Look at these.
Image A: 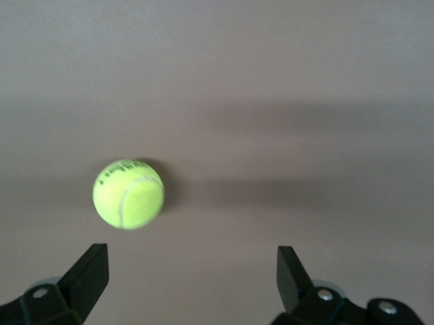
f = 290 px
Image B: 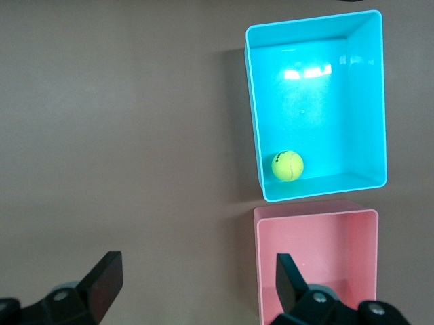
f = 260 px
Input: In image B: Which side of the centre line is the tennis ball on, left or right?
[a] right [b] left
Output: a
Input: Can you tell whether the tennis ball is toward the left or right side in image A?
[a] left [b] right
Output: a
